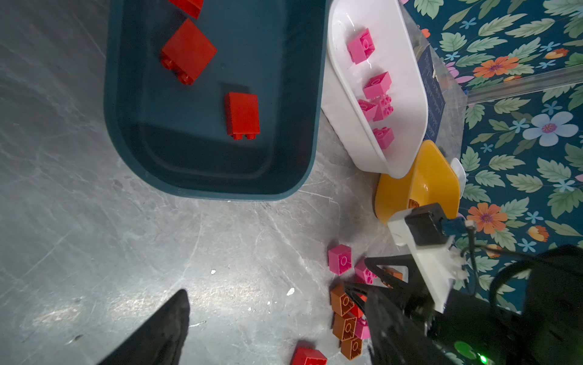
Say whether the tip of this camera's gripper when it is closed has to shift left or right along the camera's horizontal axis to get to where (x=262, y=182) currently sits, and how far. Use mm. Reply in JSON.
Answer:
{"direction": "left", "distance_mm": 23}

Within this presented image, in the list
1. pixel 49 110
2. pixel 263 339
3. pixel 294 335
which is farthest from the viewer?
pixel 294 335

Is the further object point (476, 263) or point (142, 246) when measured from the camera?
point (476, 263)

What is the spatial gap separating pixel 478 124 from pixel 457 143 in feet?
0.391

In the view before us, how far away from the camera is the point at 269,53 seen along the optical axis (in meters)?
0.238

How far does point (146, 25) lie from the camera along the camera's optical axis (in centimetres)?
17.2

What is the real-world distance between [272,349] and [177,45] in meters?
0.337

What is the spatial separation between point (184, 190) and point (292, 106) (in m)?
0.146

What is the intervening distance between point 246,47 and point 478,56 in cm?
66.1

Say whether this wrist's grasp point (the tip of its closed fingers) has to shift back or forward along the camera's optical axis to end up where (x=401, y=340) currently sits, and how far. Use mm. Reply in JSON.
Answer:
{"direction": "back", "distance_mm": 24}

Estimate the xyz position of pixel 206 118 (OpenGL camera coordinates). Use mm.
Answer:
(-77, 61, -204)

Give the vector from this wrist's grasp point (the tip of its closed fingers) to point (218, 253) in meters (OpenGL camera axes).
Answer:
(-0.071, -0.020, -0.125)

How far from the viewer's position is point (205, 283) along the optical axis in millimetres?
215

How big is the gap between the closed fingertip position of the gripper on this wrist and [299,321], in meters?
0.239

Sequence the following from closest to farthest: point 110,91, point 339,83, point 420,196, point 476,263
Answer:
point 110,91 < point 339,83 < point 420,196 < point 476,263

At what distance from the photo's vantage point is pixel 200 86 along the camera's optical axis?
20.0 cm

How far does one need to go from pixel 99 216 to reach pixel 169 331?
138 mm

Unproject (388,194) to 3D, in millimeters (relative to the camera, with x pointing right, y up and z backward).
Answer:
(184, -19, -356)

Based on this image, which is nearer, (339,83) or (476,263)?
(339,83)

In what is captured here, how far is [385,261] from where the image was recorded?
0.983 feet

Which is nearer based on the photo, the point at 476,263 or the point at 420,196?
the point at 420,196

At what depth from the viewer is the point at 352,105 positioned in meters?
0.241

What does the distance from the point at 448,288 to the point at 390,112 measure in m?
0.261

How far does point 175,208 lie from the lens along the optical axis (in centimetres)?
19.5

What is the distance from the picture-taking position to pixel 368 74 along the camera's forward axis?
0.347m

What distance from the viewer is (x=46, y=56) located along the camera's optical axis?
145mm

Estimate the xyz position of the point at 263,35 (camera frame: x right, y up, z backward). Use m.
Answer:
(-0.023, 0.158, -0.233)
